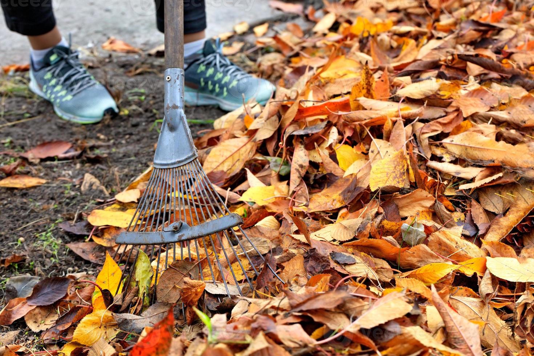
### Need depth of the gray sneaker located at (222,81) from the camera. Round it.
1.8 m.

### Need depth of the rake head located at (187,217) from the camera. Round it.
1.4 m.

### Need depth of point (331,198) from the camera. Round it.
1.3 m.

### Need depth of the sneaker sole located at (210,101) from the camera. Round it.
1.8 m.

